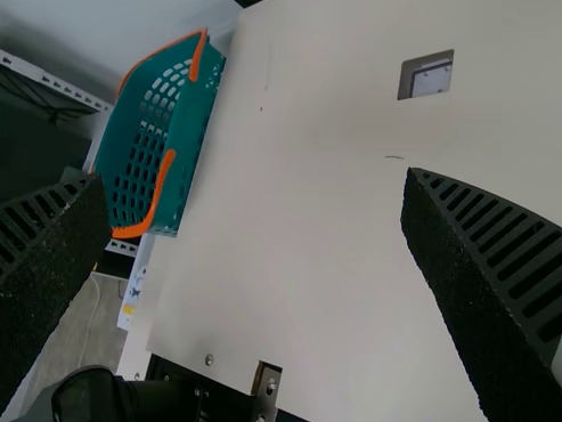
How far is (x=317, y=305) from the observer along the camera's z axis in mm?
496

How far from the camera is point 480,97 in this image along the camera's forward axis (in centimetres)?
43.3

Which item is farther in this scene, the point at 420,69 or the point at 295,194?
the point at 295,194

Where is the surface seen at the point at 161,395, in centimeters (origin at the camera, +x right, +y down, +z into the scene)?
(-14.9, 22.8, 56.5)

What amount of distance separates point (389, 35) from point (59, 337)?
2740 mm

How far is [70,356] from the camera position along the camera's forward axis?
8.240 ft

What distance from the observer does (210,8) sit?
89.6 centimetres

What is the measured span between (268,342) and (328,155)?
233 mm

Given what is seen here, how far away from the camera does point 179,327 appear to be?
2.125 feet

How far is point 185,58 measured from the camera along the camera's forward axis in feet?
2.855

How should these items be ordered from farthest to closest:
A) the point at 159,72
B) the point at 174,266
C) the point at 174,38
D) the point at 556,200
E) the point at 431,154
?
the point at 174,38 → the point at 159,72 → the point at 174,266 → the point at 431,154 → the point at 556,200

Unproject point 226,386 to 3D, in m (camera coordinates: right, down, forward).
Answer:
(-0.067, 0.213, 0.556)

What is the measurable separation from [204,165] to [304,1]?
0.301 meters

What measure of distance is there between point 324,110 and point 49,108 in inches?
41.95

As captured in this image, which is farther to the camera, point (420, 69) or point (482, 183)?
point (420, 69)

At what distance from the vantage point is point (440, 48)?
48.2 cm

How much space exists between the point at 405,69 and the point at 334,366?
0.336 metres

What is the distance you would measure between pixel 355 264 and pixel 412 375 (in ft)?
0.404

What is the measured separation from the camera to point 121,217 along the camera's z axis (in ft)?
2.913

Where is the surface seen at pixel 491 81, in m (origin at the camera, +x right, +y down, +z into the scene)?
(0.207, -0.127, 0.430)

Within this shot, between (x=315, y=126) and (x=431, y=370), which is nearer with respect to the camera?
(x=431, y=370)

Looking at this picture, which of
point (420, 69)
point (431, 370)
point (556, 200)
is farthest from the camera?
point (420, 69)

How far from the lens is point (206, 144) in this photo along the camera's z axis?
0.742 meters
